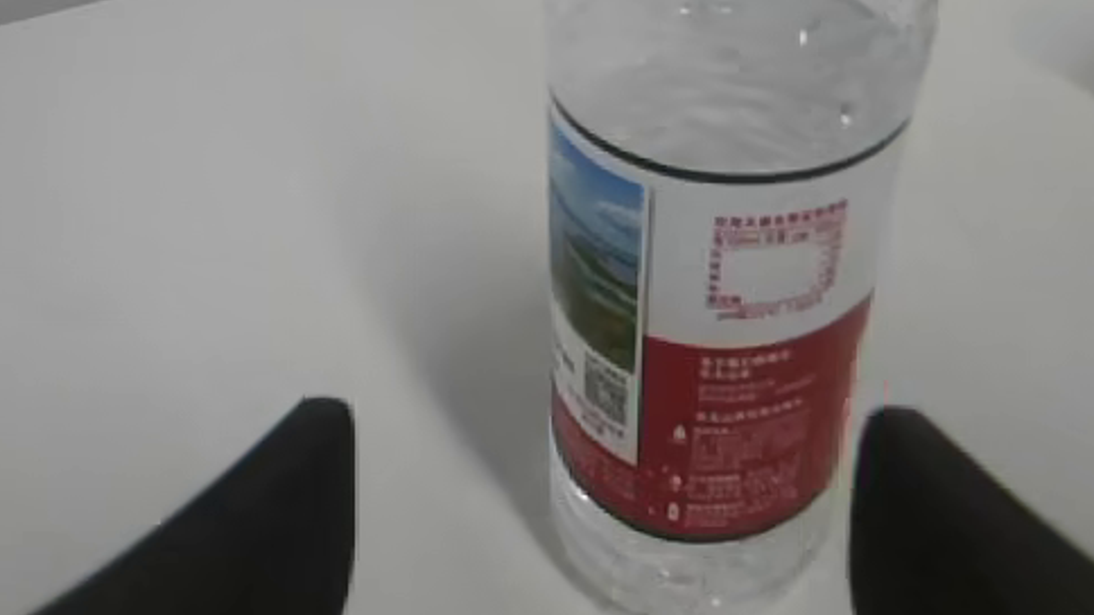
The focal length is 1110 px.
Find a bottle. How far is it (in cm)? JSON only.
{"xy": [672, 7], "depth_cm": 15.7}
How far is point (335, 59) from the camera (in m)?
0.424
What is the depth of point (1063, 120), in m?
0.388
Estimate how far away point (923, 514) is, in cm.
9.3
